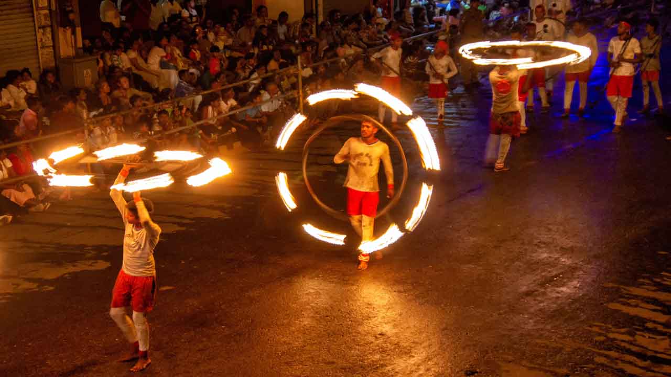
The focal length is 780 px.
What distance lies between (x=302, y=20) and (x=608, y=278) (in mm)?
14467

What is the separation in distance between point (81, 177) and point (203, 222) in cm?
227

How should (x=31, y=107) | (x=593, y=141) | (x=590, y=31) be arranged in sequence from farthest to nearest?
(x=590, y=31)
(x=593, y=141)
(x=31, y=107)

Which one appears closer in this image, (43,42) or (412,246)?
(412,246)

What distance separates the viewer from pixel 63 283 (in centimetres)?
976

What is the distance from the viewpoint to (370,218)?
10414mm

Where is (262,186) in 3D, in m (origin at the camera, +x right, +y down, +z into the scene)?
(-1.28, -0.03, 13.63)

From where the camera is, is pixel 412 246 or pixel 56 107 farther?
pixel 56 107

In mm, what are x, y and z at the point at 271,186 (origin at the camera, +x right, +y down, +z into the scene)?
(-1123, -41, 13641)

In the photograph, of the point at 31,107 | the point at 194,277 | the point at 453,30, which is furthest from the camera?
the point at 453,30

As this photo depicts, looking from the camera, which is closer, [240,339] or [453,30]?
[240,339]

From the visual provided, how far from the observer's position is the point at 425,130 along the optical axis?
10969mm

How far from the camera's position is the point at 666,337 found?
322 inches

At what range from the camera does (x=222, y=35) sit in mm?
19125

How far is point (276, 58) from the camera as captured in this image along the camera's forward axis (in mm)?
17938

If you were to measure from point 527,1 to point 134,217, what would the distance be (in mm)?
30633

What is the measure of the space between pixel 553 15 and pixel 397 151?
7.00m

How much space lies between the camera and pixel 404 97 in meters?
20.7

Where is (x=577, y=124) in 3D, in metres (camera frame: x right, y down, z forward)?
(5.36, -1.41, 17.25)

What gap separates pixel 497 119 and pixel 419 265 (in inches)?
186

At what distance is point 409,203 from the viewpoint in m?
12.8

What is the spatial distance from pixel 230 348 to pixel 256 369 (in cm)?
52

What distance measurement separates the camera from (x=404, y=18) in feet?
90.3
